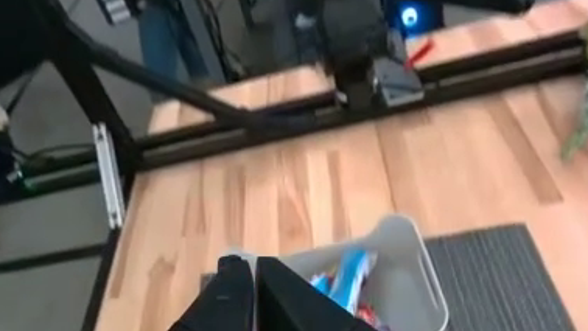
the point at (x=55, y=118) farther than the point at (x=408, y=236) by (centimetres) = 227.7
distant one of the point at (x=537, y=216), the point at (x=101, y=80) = point at (x=101, y=80)
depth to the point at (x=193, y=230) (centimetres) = 66.5
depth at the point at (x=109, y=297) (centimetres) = 61.2
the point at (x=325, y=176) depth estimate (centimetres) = 68.3
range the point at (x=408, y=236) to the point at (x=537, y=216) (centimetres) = 16.0
